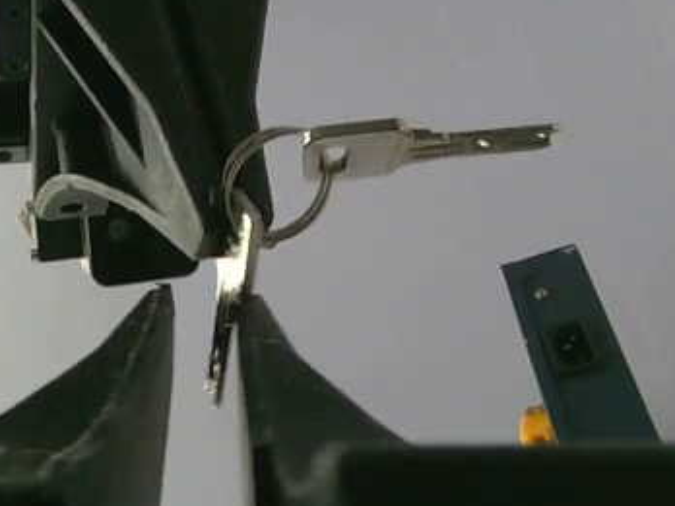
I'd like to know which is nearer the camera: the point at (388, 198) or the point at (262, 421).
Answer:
point at (262, 421)
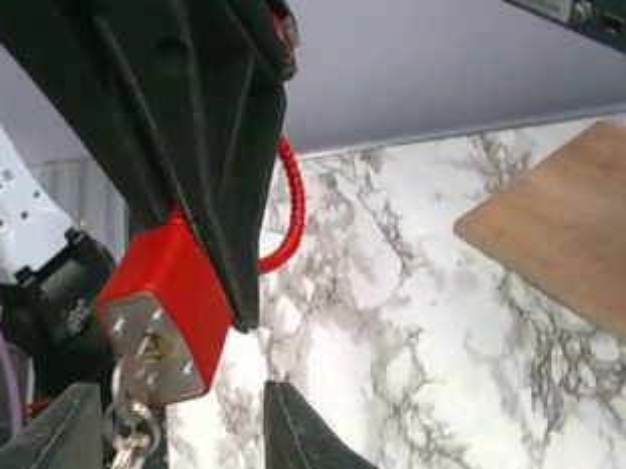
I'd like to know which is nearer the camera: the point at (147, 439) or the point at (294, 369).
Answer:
point at (147, 439)
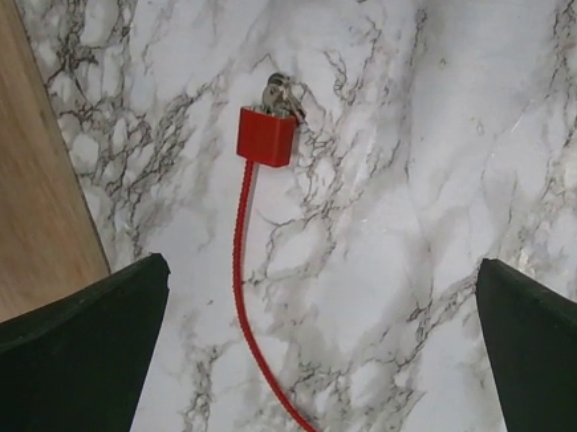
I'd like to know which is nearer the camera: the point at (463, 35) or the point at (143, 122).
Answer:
point at (463, 35)
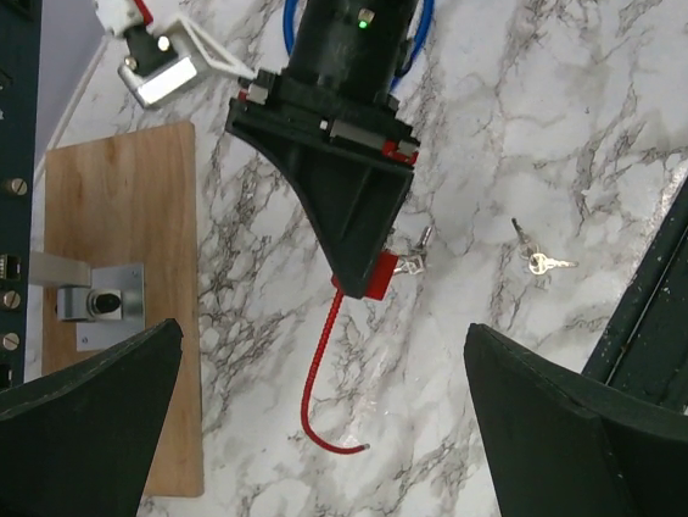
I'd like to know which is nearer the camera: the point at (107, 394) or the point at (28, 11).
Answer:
point at (107, 394)
